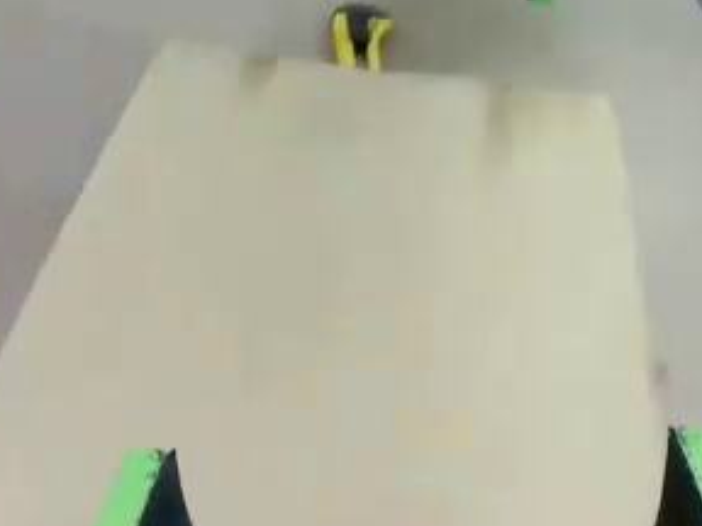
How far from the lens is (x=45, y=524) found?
0.628 ft

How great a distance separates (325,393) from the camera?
0.233 metres

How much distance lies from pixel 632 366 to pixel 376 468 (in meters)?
0.086

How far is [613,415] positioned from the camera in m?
0.239

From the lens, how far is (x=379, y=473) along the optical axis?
21.8 centimetres

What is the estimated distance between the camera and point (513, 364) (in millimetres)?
249

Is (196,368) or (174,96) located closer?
(196,368)

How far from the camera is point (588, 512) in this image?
0.710 ft

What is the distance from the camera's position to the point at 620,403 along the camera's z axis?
243 millimetres

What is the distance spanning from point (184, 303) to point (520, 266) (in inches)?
4.16

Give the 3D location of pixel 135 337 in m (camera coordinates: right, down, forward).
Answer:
(-0.059, 0.021, 0.236)

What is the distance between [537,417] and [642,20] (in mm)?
478

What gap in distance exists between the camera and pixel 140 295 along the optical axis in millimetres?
245

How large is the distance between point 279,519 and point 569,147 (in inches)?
7.38

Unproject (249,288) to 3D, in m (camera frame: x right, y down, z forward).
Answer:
(-0.029, 0.008, 0.255)

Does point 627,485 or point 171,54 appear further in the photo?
point 171,54

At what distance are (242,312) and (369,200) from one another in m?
0.065

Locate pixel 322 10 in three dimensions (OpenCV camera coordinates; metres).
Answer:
(-0.018, -0.159, 0.544)

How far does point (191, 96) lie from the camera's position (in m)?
0.316

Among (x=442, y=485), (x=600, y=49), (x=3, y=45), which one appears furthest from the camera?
(x=600, y=49)

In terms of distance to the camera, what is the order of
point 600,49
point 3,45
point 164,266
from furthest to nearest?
point 600,49 > point 3,45 > point 164,266

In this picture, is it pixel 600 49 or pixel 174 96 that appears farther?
pixel 600 49

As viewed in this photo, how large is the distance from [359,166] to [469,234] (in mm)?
46
